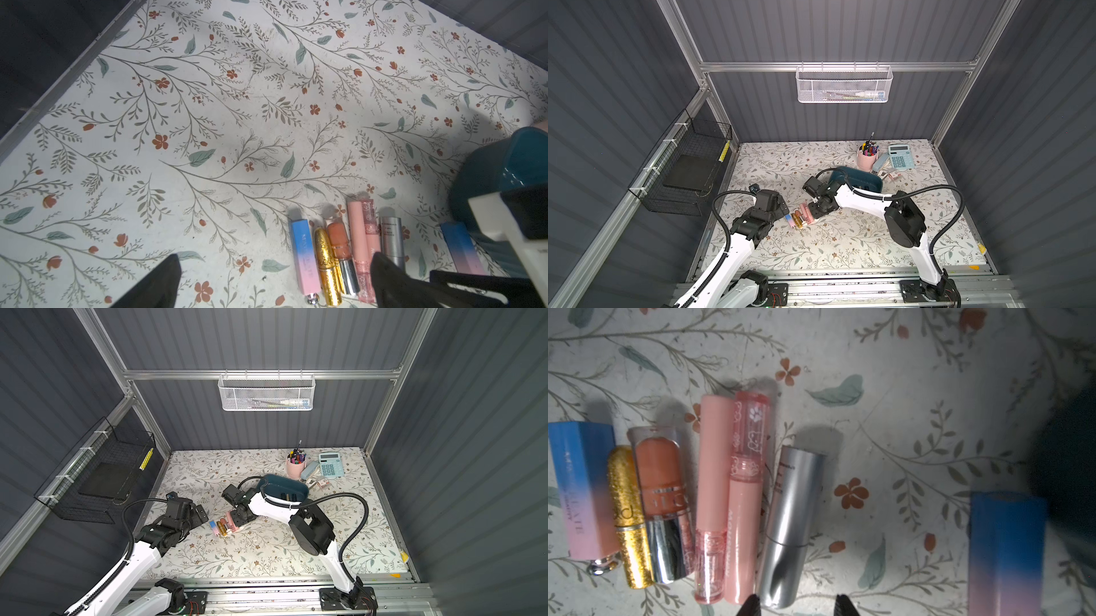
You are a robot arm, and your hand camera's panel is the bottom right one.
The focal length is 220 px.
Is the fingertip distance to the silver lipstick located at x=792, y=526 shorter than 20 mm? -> No
